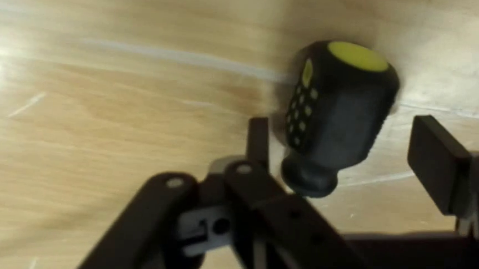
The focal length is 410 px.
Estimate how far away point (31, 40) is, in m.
0.133
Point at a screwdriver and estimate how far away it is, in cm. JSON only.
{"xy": [342, 112], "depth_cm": 13.2}
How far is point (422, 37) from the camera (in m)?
0.151
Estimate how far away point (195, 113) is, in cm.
15.7
